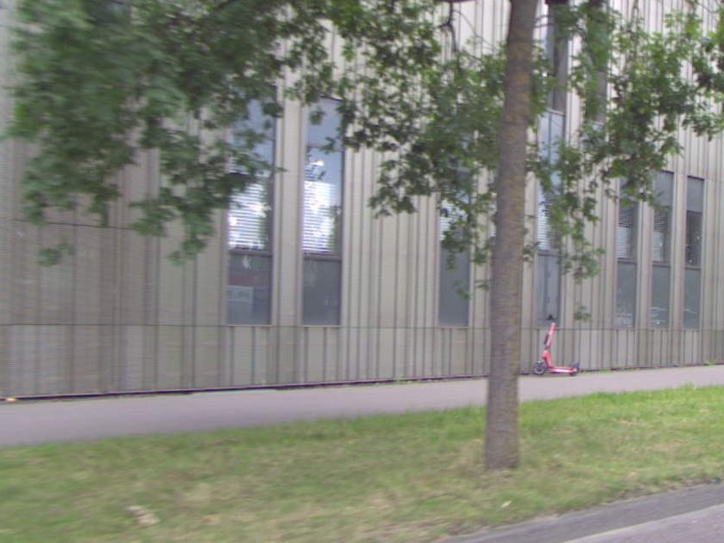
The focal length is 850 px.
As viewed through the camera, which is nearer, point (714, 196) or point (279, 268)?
point (279, 268)

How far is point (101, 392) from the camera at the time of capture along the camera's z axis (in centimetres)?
1225

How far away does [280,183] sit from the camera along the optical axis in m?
13.9

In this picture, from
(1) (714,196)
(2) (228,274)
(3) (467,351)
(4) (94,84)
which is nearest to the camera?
(4) (94,84)

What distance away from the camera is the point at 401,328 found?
15238mm

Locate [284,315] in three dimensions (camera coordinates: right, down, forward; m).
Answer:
(-1.21, 0.68, 13.88)

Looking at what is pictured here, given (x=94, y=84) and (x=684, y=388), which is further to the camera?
(x=684, y=388)

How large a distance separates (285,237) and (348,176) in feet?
5.40

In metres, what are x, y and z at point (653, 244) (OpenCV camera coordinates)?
(6.79, -0.60, 19.30)

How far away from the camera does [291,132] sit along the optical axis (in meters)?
14.1

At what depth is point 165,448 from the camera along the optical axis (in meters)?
8.59

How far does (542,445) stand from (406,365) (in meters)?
6.72

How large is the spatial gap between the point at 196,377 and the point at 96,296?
1.83 m

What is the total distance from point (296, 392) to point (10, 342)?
13.2 feet

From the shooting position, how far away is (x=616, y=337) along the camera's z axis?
18.5m

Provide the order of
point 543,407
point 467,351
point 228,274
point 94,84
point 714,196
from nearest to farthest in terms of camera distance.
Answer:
point 94,84 < point 543,407 < point 228,274 < point 467,351 < point 714,196

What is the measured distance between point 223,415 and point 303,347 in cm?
347

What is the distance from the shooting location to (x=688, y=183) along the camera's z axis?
66.1ft

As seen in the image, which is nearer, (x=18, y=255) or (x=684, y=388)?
(x=18, y=255)

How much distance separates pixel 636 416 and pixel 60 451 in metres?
6.92

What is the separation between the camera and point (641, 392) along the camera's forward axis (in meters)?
13.1

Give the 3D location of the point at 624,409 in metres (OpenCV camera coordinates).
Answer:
(3.62, 1.83, 11.38)

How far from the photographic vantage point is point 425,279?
15513 mm
